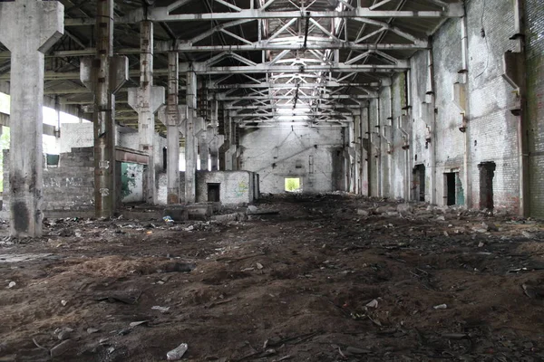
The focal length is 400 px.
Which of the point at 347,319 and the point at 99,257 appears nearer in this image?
the point at 347,319

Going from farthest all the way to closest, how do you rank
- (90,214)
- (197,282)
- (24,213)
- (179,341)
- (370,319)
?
(90,214) → (24,213) → (197,282) → (370,319) → (179,341)

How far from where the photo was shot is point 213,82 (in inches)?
1004

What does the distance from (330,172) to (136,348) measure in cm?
4005

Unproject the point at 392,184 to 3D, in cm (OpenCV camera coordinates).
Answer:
(769, 20, 2531)

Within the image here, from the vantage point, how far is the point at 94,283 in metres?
4.81

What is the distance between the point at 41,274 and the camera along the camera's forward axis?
209 inches

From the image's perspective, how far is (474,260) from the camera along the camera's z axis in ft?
20.2

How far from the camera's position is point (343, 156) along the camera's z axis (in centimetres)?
4238

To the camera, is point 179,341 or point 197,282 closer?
point 179,341

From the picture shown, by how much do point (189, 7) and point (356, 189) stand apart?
23254mm

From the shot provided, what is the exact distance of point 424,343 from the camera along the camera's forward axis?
125 inches

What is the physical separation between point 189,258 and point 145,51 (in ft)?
38.5

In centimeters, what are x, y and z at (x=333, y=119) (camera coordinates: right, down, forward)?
(589, -589, 3806)

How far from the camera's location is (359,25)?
19.4 m

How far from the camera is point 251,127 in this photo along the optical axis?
40.7 m

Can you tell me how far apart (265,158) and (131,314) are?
38528 millimetres

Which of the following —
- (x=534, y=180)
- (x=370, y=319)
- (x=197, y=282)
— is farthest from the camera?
(x=534, y=180)

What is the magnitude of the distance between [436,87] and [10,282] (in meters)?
17.7

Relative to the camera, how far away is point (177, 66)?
18.7m

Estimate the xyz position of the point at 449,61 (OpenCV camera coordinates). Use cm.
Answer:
(729, -491, 1627)

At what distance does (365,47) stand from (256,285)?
1554 cm
